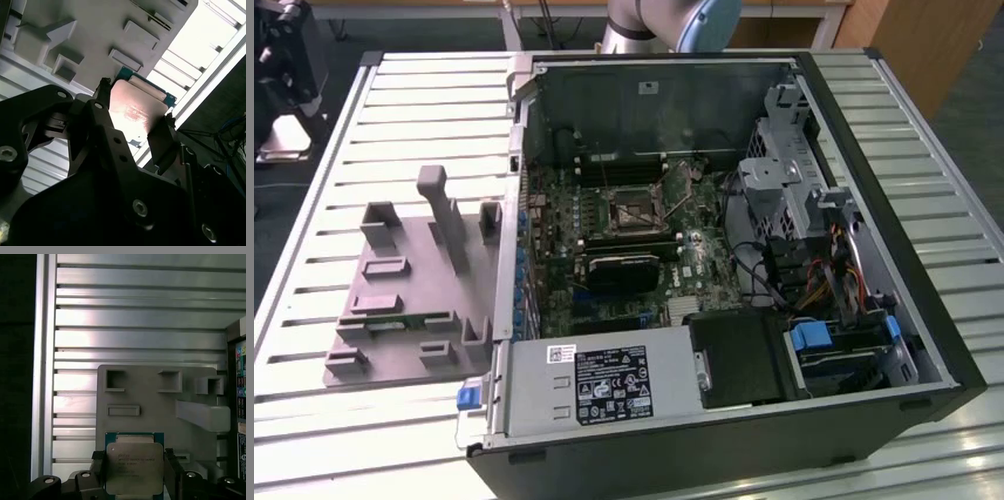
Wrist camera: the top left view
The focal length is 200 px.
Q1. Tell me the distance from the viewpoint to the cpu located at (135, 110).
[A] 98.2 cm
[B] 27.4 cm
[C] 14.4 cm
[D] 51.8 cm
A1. [C] 14.4 cm

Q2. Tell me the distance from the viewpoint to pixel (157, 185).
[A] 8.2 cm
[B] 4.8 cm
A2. [A] 8.2 cm

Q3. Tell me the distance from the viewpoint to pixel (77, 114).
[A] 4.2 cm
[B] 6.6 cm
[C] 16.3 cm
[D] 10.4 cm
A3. [D] 10.4 cm

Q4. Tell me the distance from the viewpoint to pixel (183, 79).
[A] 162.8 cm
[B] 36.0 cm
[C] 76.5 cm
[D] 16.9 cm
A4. [B] 36.0 cm

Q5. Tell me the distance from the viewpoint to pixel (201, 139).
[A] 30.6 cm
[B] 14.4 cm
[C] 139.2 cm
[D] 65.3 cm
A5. [C] 139.2 cm

